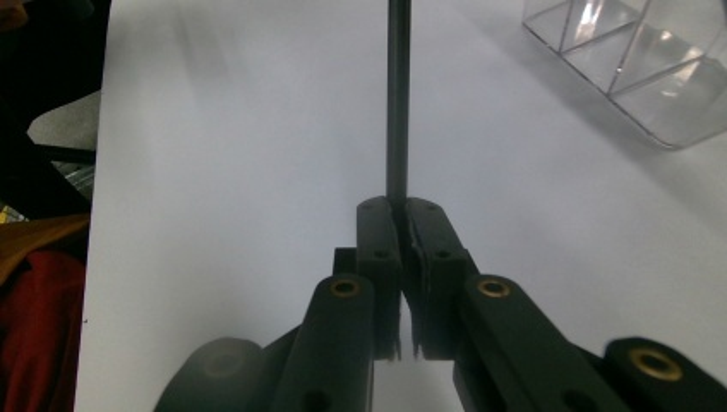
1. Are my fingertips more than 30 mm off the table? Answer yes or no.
Yes.
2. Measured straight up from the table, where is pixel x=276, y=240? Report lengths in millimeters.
0 mm.
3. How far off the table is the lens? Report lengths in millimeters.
164 mm.
